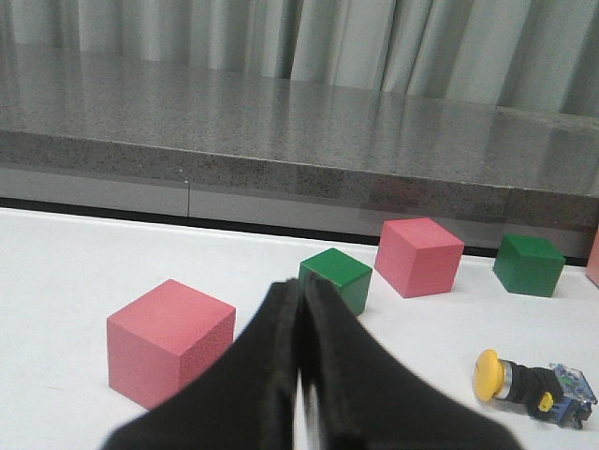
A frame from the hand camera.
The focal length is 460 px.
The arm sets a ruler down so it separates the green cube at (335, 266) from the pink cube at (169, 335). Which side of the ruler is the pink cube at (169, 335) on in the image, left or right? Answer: Left.
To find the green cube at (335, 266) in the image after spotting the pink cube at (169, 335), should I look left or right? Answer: Right.
